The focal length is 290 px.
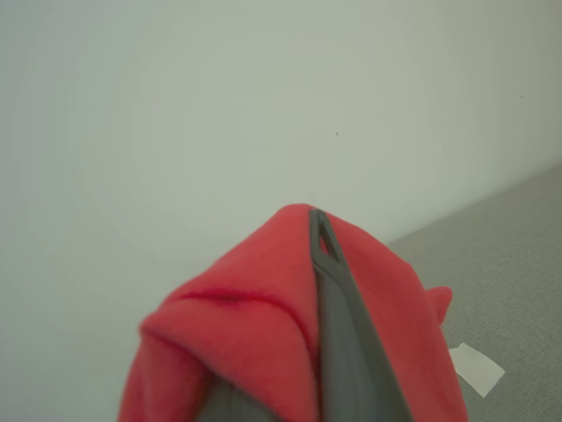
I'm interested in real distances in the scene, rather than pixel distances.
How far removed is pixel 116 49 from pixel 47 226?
0.303 meters

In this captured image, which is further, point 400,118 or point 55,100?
point 400,118

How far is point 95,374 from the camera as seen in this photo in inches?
23.39

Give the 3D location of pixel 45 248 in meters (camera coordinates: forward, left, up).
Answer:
(0.487, 0.394, -0.063)

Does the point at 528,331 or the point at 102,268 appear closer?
the point at 528,331

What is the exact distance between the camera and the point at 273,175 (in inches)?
21.97

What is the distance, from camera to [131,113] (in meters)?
0.457

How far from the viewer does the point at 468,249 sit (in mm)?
504

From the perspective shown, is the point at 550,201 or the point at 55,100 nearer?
the point at 55,100

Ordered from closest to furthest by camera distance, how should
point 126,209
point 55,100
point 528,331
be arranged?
point 528,331, point 55,100, point 126,209

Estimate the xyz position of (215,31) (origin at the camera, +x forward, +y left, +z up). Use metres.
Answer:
(0.450, 0.104, 0.282)

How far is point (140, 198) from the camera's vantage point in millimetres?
504

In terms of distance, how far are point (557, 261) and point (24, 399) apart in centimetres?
99.0

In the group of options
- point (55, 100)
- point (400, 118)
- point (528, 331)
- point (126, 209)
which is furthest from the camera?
point (400, 118)

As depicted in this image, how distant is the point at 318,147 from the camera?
0.564 m

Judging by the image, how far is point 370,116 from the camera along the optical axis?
0.573 meters

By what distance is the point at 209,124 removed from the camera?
496 millimetres

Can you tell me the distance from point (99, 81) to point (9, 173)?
0.197 meters

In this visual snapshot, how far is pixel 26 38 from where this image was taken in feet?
1.259

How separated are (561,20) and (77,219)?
1.125m

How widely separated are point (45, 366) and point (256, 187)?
1.757ft

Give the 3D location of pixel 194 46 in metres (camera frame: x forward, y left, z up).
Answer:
(0.450, 0.136, 0.258)

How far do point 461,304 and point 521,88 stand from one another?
1.956 ft
